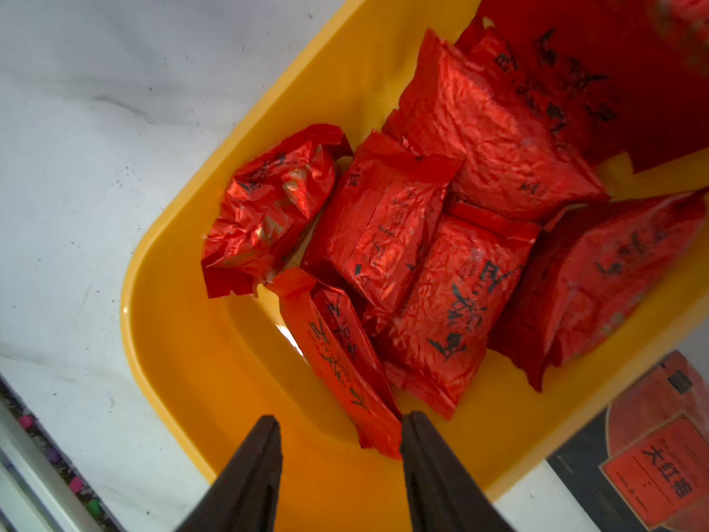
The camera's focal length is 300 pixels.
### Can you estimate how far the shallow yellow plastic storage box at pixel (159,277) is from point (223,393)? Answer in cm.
Roughly 6.2cm.

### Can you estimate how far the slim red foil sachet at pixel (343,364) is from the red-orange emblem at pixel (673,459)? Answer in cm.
Roughly 18.1cm.

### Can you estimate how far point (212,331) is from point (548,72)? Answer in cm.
Roughly 20.8cm.

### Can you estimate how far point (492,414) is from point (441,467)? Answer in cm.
Roughly 7.4cm.

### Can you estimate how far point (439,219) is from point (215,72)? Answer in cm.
Roughly 16.8cm.

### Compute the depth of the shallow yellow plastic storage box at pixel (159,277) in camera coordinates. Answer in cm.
Looks like 13.0cm.

